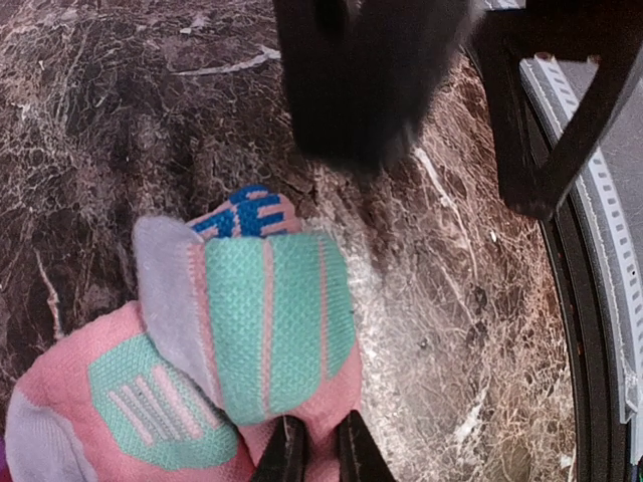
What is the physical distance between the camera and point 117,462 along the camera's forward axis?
0.080 meters

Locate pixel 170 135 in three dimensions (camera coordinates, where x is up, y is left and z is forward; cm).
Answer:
(4.4, 5.8, 12.8)

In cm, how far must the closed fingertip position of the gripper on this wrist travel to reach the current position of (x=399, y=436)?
4.8

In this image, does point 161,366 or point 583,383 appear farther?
point 583,383

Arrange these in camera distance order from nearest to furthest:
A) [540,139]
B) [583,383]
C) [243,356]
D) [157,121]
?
[243,356], [157,121], [583,383], [540,139]

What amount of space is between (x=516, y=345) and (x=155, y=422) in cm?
15.8

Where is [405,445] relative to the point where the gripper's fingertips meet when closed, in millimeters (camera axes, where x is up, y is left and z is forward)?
(-27, -35, 26)

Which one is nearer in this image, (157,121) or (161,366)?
(161,366)

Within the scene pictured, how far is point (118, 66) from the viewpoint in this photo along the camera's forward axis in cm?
12.9

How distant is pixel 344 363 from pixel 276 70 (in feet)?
0.431

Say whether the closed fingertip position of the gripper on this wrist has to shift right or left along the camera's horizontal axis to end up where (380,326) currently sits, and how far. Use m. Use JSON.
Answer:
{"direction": "right", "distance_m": 0.024}

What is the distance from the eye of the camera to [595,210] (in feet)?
0.609

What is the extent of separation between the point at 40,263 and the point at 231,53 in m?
0.125

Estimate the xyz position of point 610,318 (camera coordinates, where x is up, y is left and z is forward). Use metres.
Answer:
(-0.051, -0.200, 0.168)

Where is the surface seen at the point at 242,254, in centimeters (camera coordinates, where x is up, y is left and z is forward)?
(-0.3, 1.5, 7.1)

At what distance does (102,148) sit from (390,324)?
0.446ft

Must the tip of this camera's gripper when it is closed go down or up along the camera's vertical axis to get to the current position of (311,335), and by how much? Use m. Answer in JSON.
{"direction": "up", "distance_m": 0.033}

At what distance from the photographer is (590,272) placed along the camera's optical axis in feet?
0.570

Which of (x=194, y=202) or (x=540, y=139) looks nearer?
(x=194, y=202)

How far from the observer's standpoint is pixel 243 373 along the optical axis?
7.5cm

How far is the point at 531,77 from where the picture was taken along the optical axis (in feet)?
0.676

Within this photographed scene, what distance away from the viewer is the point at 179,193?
0.123m

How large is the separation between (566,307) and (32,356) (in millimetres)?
258

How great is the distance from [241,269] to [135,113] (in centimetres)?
10.1

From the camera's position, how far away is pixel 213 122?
13.4 cm

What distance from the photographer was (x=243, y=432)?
86 mm

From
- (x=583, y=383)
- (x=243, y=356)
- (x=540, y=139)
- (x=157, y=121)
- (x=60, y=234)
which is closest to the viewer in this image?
(x=243, y=356)
